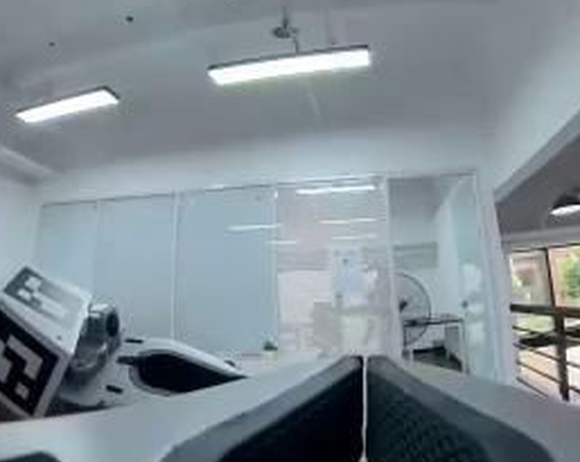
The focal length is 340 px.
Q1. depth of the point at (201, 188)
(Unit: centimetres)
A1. 353 cm

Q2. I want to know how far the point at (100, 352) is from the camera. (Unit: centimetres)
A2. 25 cm

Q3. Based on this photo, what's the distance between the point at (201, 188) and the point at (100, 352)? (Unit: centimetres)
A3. 341 cm

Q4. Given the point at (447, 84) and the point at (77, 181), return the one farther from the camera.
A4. The point at (77, 181)

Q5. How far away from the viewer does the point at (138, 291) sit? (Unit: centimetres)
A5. 349 cm

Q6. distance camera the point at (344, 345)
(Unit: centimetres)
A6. 292 cm

